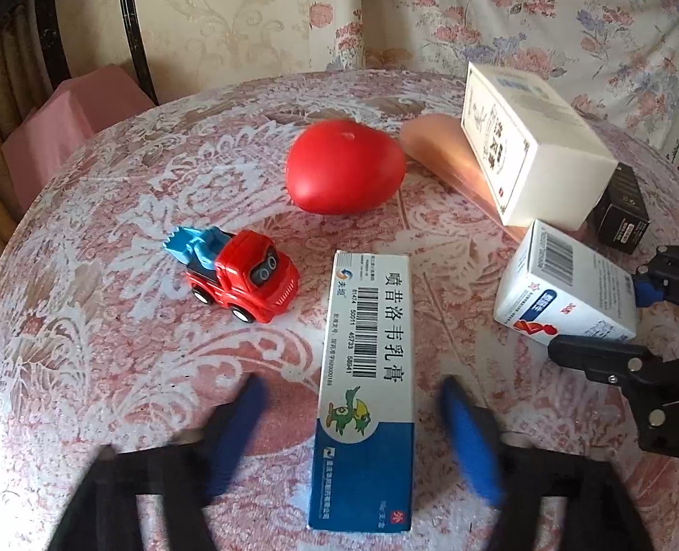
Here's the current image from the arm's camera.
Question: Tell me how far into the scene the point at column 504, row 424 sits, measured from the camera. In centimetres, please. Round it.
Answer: About 10 centimetres from the camera.

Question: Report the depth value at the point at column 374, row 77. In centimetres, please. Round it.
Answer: Maybe 36 centimetres.

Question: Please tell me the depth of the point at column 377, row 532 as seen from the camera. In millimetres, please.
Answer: The point at column 377, row 532 sits about 66 millimetres away.

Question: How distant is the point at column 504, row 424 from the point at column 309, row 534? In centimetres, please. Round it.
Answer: approx 9 centimetres

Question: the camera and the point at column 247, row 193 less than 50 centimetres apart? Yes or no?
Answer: yes

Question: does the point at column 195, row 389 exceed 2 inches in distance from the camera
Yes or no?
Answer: yes

